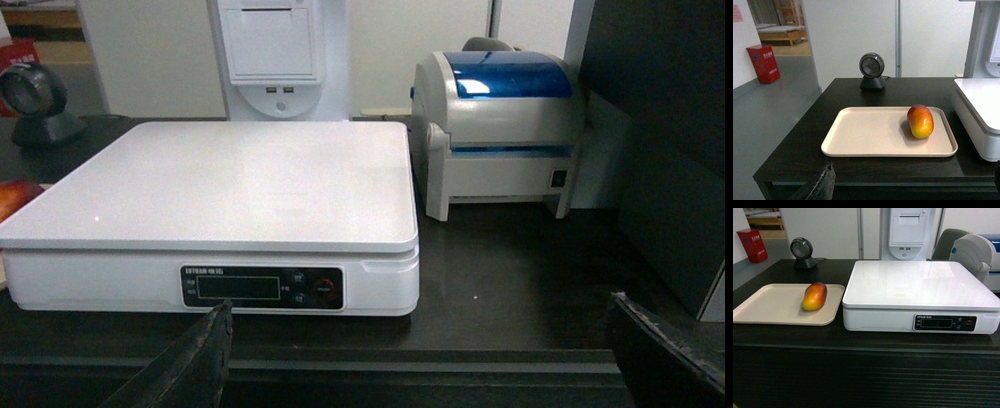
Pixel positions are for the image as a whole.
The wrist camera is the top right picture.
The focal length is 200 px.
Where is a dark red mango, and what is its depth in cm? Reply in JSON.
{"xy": [920, 121], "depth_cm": 45.6}
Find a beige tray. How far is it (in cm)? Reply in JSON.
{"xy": [867, 138], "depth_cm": 48.2}
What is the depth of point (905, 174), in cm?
38.6
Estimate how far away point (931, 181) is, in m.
0.383
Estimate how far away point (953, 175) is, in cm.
38.0
